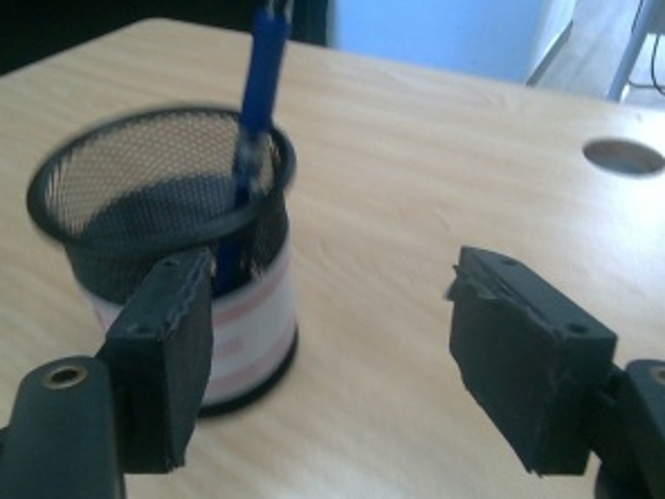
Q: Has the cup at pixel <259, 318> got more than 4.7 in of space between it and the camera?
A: yes
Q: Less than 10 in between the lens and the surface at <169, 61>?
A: no
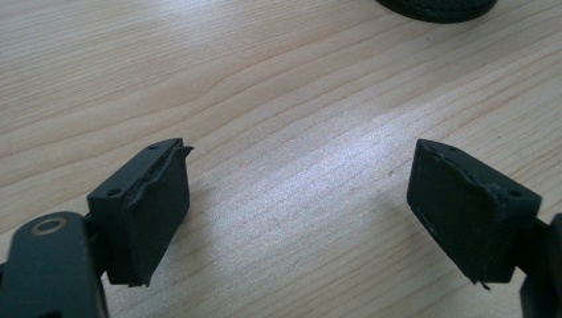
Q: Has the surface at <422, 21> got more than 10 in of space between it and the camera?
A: no
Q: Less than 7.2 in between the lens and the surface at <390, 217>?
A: yes
